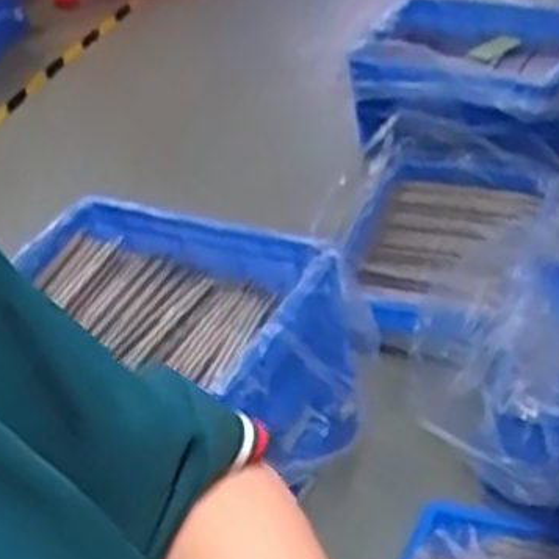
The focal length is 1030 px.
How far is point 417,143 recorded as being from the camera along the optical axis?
172.6cm

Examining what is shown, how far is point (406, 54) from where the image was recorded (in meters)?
1.74

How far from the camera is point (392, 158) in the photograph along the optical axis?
5.566 ft

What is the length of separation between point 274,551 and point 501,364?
898mm

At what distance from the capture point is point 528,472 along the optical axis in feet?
3.51

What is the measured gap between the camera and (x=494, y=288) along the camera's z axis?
4.719 ft

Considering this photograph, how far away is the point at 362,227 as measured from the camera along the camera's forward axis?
169.8 cm

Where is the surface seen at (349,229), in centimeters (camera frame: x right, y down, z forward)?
(11.7, -8.1, 170.4)

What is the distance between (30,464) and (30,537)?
0.02 meters

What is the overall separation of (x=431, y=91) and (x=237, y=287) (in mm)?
607

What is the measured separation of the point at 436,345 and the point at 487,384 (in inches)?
8.99

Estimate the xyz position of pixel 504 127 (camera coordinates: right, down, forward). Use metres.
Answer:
(0.367, -0.246, 1.675)

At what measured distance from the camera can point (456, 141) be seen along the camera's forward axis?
1.73 meters

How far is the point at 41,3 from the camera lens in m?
2.38

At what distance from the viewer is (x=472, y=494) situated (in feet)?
4.05

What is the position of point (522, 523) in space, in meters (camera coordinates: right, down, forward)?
(0.283, 0.285, 1.165)

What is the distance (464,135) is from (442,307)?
0.43m
